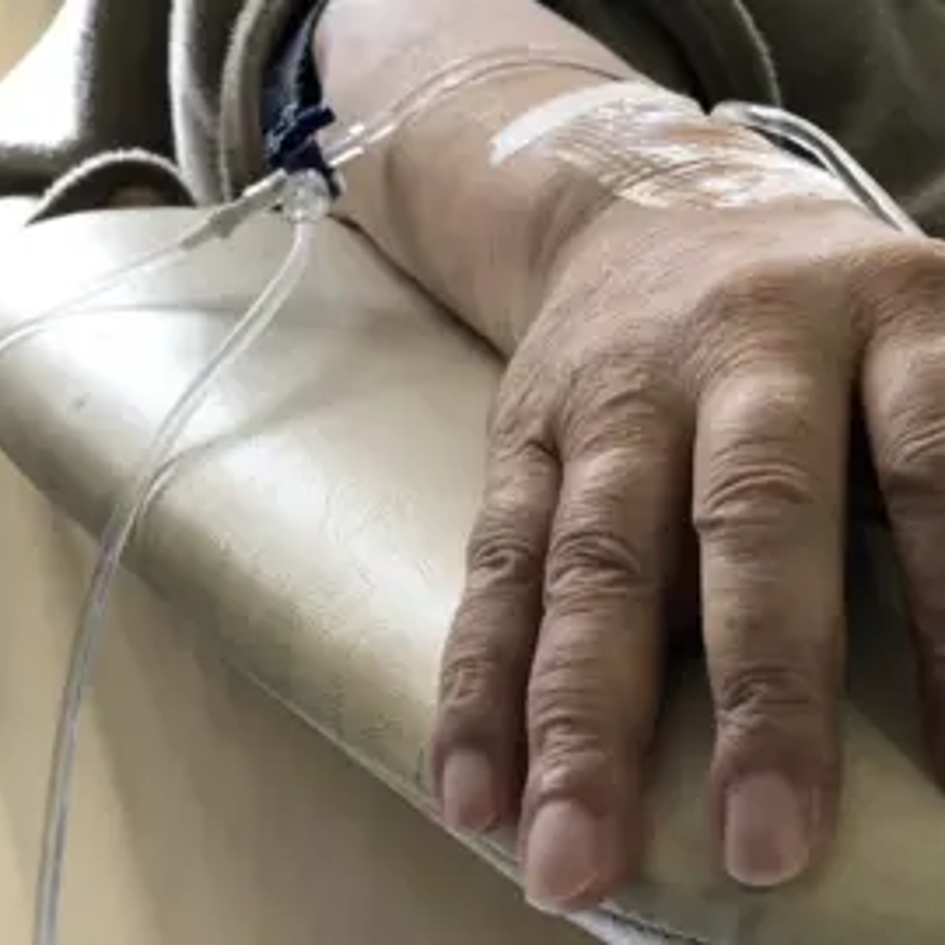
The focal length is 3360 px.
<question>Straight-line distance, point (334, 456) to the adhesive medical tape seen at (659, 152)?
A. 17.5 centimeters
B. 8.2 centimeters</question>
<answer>B.</answer>
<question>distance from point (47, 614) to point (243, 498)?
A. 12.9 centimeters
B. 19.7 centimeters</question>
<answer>A.</answer>
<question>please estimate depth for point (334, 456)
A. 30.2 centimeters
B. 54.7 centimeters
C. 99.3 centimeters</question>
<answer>B.</answer>
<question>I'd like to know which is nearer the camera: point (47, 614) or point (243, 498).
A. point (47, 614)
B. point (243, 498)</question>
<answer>B.</answer>
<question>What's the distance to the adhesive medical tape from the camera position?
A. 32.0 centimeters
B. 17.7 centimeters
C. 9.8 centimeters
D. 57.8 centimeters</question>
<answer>D.</answer>
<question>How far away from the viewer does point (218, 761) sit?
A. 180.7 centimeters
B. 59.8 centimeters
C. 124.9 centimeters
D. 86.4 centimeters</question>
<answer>B.</answer>
